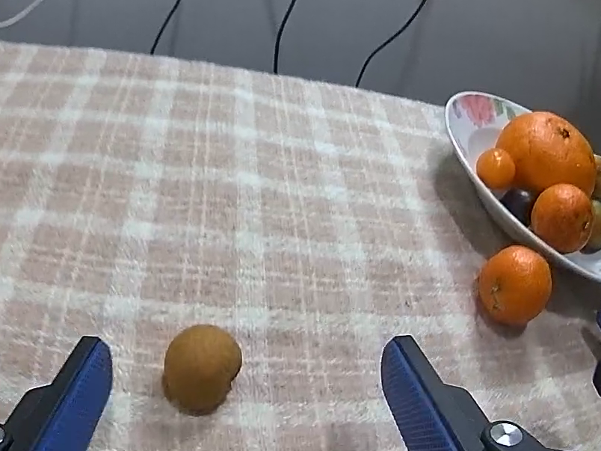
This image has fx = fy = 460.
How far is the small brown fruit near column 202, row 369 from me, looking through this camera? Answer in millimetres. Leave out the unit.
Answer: 135
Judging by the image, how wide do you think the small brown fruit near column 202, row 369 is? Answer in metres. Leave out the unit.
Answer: 0.02
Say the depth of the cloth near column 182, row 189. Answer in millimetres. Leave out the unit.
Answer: 211
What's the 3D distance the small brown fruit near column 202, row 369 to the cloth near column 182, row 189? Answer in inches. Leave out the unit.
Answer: 4
